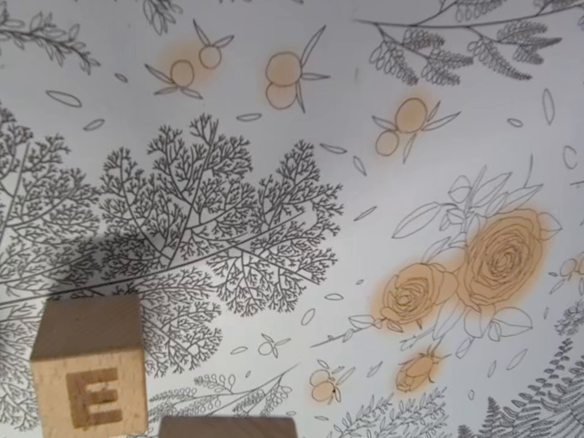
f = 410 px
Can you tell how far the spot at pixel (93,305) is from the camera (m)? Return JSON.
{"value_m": 0.119}
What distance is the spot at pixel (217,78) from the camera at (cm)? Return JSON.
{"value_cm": 12.0}
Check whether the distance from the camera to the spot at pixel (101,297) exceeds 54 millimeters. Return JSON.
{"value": true}
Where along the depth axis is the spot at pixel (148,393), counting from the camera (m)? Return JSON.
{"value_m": 0.143}
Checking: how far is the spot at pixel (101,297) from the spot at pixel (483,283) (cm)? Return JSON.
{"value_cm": 15.3}
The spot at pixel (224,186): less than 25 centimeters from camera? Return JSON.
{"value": true}
